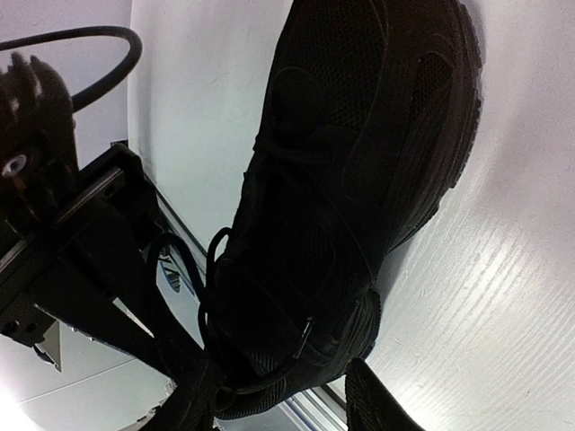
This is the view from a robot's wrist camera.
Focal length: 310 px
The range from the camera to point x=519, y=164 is 10.7 cm.
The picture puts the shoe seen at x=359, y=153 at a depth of 10.0 cm.
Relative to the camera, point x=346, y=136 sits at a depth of 9.9 cm.
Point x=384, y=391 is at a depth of 6.9 cm.
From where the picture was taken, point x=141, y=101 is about 46.7 cm away.
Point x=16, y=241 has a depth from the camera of 9.2 cm.
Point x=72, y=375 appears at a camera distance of 134.3 cm.
